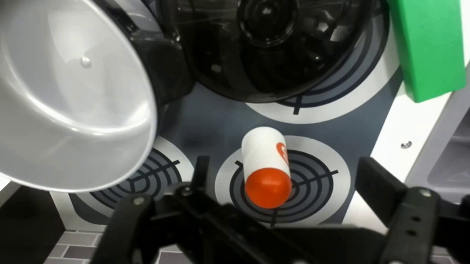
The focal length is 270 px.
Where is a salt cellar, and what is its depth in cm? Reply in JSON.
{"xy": [267, 166], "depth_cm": 17.2}
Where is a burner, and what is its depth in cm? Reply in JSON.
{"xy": [311, 193], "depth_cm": 24.6}
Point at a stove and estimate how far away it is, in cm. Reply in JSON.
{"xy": [205, 125], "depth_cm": 20.9}
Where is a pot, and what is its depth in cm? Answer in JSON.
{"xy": [73, 103], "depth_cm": 19.8}
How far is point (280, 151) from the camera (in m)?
0.187
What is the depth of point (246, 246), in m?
0.079
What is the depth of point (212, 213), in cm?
9.4
